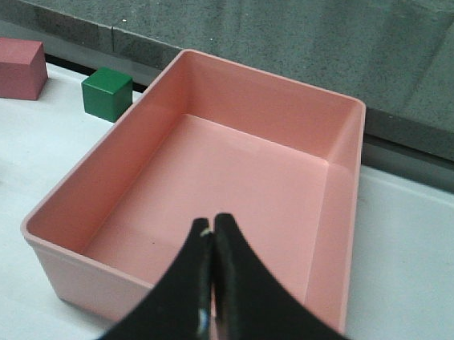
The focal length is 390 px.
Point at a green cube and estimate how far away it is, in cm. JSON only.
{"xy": [107, 91], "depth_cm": 50.9}
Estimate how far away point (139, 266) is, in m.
0.378
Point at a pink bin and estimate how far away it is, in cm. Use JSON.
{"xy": [223, 135], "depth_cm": 54.1}
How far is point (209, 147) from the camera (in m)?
0.519
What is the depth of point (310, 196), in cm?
48.0
